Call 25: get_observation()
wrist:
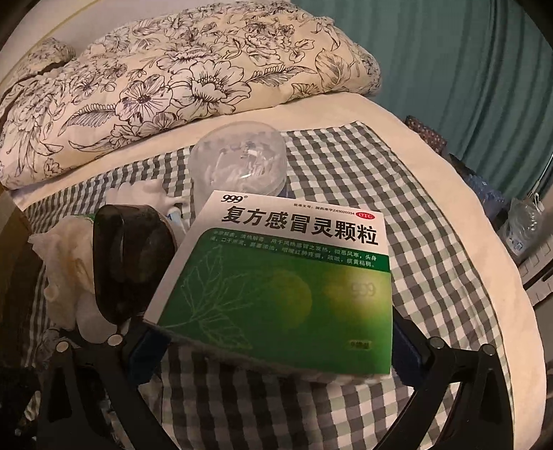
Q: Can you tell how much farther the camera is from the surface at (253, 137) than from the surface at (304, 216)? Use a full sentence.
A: In this image, the surface at (253, 137) is behind the surface at (304, 216) by roughly 32 mm.
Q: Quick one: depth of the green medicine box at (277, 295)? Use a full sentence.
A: Measured from the camera, the green medicine box at (277, 295) is 77 mm away.
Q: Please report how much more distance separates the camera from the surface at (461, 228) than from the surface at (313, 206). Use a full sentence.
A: The extra depth of the surface at (461, 228) over the surface at (313, 206) is 76 mm.
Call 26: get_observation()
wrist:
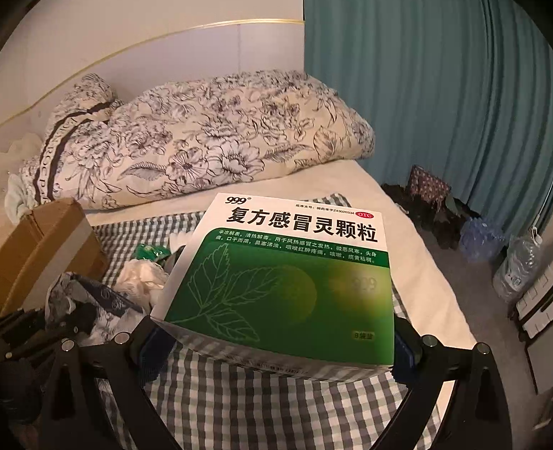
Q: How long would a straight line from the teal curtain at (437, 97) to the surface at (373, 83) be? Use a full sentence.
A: The distance of the teal curtain at (437, 97) from the surface at (373, 83) is about 563 mm.
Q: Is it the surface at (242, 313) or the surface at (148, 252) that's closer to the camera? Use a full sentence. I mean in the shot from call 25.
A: For the surface at (242, 313) versus the surface at (148, 252), closer to the camera is the surface at (242, 313).
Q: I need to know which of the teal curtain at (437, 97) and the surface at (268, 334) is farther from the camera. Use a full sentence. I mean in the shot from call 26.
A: Of the two, the teal curtain at (437, 97) and the surface at (268, 334), the farther is the teal curtain at (437, 97).
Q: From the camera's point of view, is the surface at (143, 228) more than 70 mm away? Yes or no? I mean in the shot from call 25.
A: Yes.
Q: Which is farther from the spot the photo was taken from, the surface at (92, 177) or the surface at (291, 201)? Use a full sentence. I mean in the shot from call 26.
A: Comparing the surface at (92, 177) with the surface at (291, 201), the object at greater depth is the surface at (92, 177).
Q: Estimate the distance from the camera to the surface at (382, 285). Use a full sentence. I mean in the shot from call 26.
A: The camera sees the surface at (382, 285) at a depth of 78 mm.
